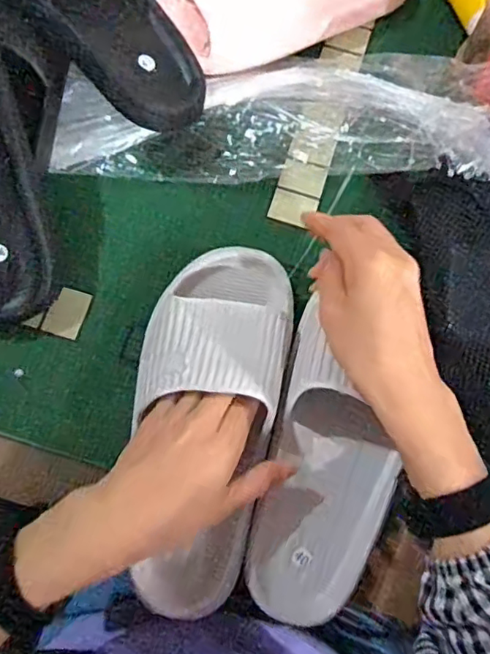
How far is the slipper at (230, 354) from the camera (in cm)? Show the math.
Edge pixels: (237, 245), (160, 615)
Actual size across the line of sight ~ 26.8 cm
Apparent size = sqrt((237 - 160)**2 + (615 - 245)**2) = 378 px
Focal length ~ 570 px
Depth = focal length * actual size / apparent size = 570 * 26.8 / 378 = 40.4 cm
